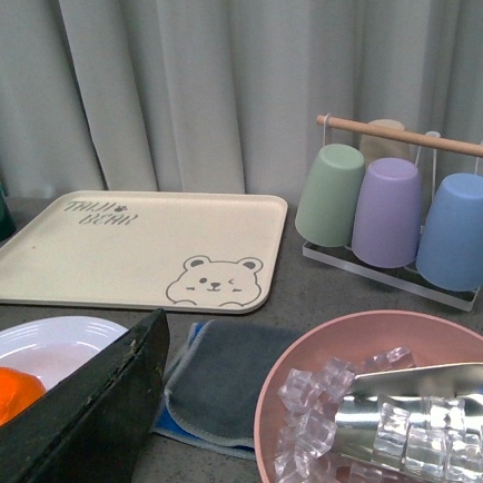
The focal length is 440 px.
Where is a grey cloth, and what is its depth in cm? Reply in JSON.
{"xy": [218, 374], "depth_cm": 42.2}
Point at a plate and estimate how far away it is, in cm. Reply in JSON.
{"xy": [50, 348], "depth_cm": 44.4}
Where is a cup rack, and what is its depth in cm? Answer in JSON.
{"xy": [406, 277], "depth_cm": 54.1}
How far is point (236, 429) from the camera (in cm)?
37.2
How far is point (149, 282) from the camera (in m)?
0.562
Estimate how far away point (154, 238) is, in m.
0.646
